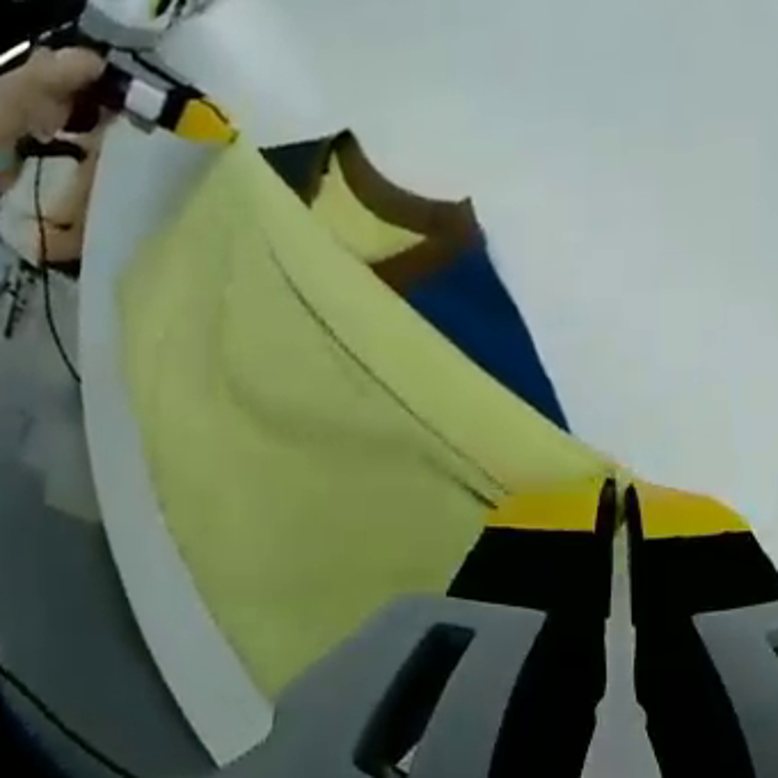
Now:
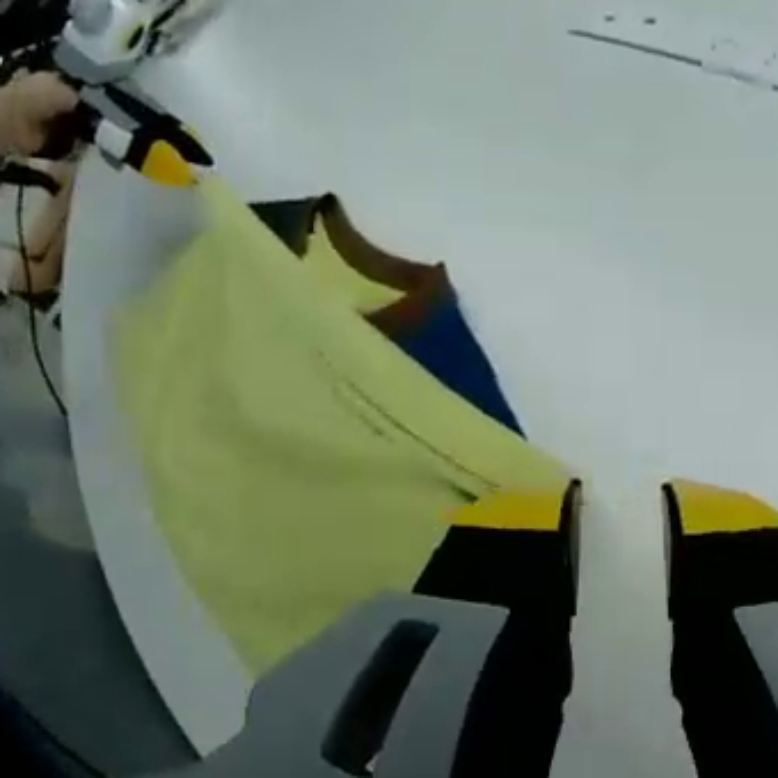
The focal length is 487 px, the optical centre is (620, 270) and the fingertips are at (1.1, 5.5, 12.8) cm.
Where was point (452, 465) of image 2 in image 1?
[468, 448]
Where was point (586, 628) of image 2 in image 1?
[619, 629]
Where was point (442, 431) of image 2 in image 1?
[458, 406]
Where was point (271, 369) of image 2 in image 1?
[275, 332]
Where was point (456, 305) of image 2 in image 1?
[484, 248]
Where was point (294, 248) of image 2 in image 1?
[303, 193]
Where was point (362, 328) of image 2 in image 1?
[374, 287]
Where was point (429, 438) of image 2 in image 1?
[442, 414]
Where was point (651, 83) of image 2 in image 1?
[710, 4]
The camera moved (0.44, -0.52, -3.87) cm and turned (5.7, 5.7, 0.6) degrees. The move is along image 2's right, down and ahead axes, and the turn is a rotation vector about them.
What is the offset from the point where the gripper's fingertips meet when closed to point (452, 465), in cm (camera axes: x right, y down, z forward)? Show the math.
Match in image 1: (468, 448)
Lens distortion: too large to triangulate
Depth by eye ≈ 17.3 cm
Right of the camera ≈ -6.6 cm
Down from the camera ≈ 7.7 cm
Offset = (right, down, depth) − fingertips = (-6.6, 7.7, 17.3) − (1.1, 5.5, 12.8) = (-7.7, 2.2, 4.5) cm
Between the fingers? no
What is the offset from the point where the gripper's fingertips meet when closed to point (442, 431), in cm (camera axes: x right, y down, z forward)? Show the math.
Match in image 1: (458, 406)
Lens distortion: too large to triangulate
Depth by eye ≈ 18.0 cm
Right of the camera ≈ -7.2 cm
Down from the camera ≈ 6.5 cm
Offset = (right, down, depth) − fingertips = (-7.2, 6.5, 18.0) − (1.1, 5.5, 12.8) = (-8.3, 1.0, 5.2) cm
Between the fingers? no
